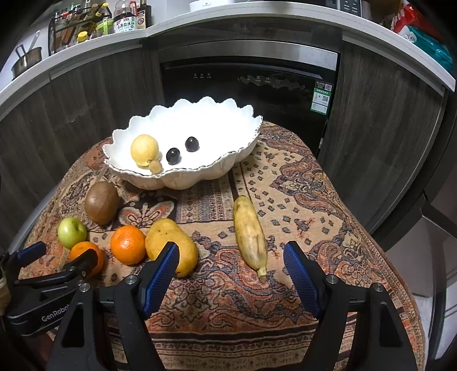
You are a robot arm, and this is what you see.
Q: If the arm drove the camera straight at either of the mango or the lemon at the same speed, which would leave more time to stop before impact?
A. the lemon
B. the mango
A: A
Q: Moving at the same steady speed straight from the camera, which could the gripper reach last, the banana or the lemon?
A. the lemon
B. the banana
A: A
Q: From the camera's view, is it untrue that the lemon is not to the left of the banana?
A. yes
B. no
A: A
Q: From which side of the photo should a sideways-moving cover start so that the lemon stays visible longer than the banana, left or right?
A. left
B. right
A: B
